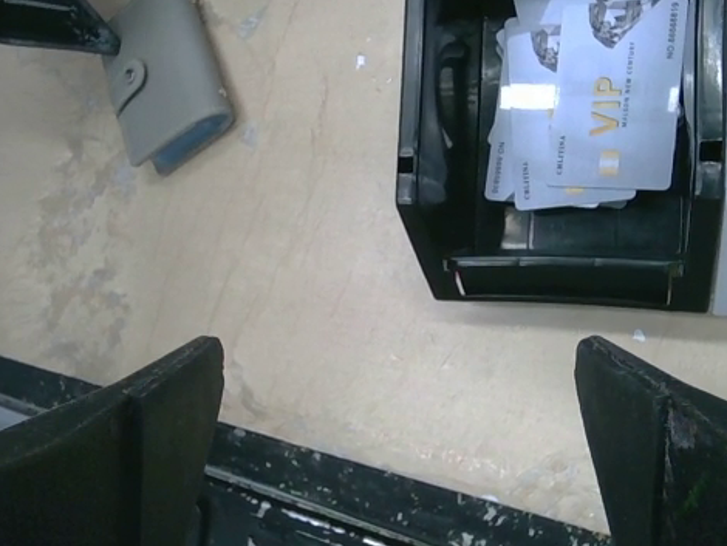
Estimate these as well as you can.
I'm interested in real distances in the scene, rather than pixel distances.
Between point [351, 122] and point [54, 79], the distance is 259 millimetres.
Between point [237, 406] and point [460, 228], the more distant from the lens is point [237, 406].
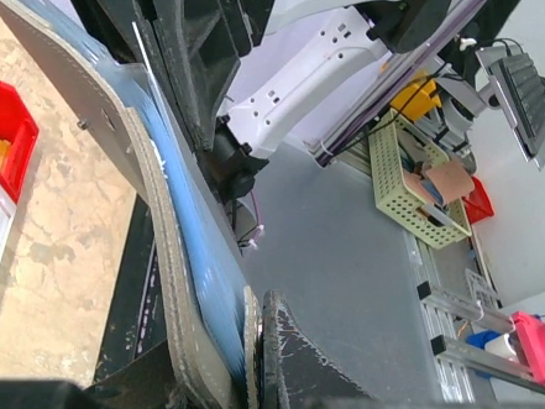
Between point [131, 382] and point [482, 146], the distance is 3664 millimetres.
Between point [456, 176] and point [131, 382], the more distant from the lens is point [456, 176].
